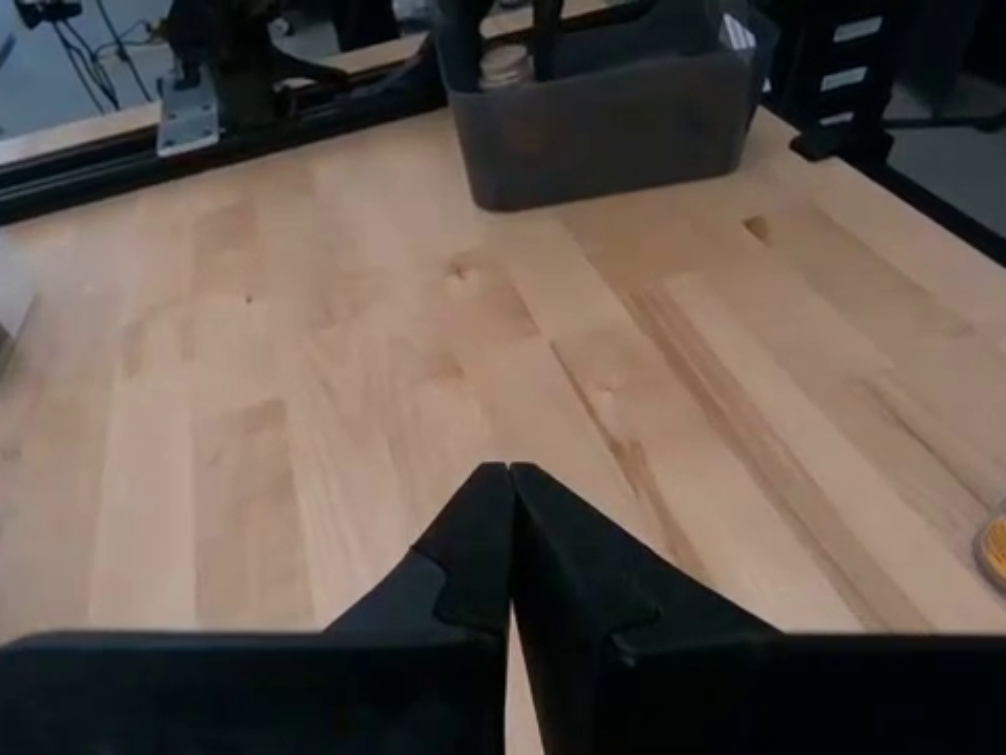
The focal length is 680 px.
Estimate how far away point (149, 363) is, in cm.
38.7
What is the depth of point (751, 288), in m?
0.358
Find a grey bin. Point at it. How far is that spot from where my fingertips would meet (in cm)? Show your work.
Where the fingertips would meet: pixel (506, 503), depth ≈ 11.0 cm
Grey bin: pixel (631, 124), depth ≈ 40.1 cm
Forward = object depth - fingertip depth = 40.1 - 11.0 = 29.1 cm
Right of the fingertips ≈ 10.2 cm
Down from the fingertips ≈ -17.3 cm
Straight-line distance = sqrt(forward^2 + right^2 + down^2) = sqrt(29.1^2 + 10.2^2 + (-17.3)^2) = 35.4 cm
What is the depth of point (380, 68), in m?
0.592
